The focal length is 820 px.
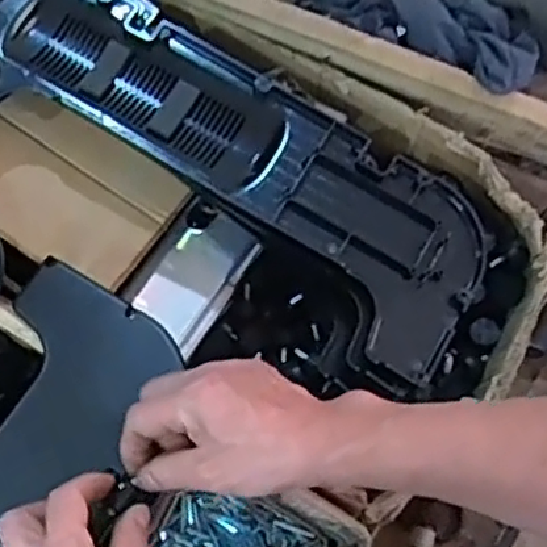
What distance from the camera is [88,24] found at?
73.2 cm

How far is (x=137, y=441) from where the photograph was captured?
1.730ft

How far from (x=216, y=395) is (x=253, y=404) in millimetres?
24

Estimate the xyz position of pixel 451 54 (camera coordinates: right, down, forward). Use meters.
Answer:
(0.154, -0.190, 0.750)

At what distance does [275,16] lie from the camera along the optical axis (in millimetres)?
772

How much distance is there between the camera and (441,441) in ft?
1.55

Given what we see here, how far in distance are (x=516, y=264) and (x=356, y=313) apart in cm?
15.9

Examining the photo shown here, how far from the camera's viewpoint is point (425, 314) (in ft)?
2.26

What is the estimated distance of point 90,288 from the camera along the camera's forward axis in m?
0.64

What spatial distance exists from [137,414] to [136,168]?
298 mm

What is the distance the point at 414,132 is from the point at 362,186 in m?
0.09

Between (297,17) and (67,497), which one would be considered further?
(297,17)

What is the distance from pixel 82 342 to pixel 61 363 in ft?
0.07

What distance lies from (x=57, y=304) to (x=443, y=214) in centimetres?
33.3

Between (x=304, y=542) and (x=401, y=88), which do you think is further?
(x=401, y=88)

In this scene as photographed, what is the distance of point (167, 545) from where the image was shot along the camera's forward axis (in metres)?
0.70

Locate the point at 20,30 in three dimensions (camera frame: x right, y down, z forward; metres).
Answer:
(-0.217, -0.208, 0.709)

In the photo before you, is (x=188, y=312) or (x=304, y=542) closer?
(x=304, y=542)

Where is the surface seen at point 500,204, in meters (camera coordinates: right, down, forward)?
(0.199, -0.060, 0.751)

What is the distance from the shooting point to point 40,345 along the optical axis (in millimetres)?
629

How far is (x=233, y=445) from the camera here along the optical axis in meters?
0.50

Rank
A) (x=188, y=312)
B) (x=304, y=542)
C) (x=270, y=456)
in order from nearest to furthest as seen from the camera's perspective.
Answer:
(x=270, y=456) < (x=304, y=542) < (x=188, y=312)

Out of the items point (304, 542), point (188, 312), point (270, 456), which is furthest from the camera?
point (188, 312)
